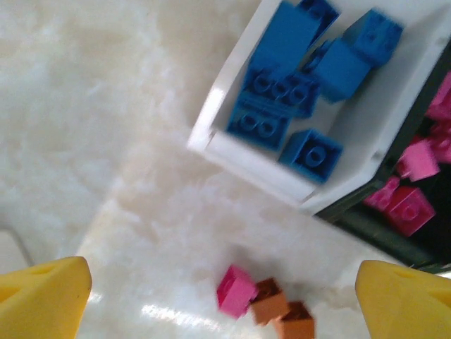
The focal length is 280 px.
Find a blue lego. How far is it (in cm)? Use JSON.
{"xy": [311, 153], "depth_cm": 22.0}
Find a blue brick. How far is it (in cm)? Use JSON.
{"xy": [337, 67], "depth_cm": 22.3}
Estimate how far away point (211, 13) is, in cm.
24.4
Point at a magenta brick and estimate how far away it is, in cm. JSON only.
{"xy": [237, 289], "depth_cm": 23.0}
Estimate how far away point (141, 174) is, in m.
0.25
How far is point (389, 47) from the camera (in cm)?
21.8
